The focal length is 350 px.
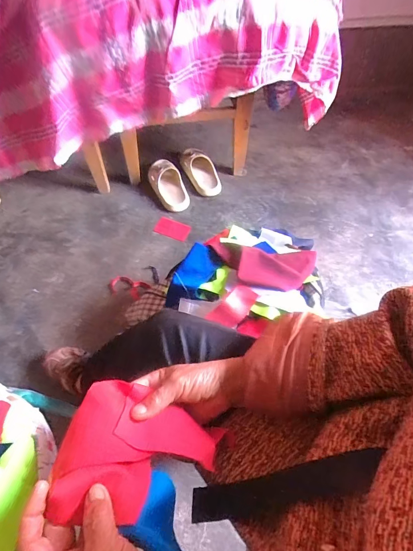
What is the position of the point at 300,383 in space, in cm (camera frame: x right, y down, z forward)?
(9.3, 10.7, 34.8)

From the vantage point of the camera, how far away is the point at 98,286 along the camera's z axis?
941 millimetres

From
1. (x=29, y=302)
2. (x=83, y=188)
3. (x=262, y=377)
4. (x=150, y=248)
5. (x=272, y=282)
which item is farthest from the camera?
(x=83, y=188)

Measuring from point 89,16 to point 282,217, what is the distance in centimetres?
69.3

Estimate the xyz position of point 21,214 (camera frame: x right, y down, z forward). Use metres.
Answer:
(-0.557, -0.183, 1.061)

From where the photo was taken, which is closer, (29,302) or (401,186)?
(29,302)

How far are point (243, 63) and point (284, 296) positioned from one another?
0.503m

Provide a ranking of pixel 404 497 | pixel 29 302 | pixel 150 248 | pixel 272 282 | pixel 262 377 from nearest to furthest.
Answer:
1. pixel 404 497
2. pixel 262 377
3. pixel 272 282
4. pixel 29 302
5. pixel 150 248

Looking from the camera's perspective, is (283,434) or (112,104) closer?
(283,434)

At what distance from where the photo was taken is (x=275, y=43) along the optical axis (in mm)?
732

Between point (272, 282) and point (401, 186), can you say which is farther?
point (401, 186)

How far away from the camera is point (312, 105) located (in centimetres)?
92.6

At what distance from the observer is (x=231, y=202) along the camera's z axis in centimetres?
111.1

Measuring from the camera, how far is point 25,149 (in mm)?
925

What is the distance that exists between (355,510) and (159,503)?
0.161 m

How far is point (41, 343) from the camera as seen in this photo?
85.1 cm

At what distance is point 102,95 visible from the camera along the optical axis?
781mm

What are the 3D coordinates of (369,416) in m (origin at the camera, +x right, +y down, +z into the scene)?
(0.147, 0.127, 0.318)

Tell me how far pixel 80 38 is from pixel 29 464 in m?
0.754

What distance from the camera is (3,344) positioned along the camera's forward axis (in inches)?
32.98

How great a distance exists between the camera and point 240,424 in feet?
1.295

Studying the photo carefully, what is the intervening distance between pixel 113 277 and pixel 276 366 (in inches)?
27.08

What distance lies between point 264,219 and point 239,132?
10.46 inches
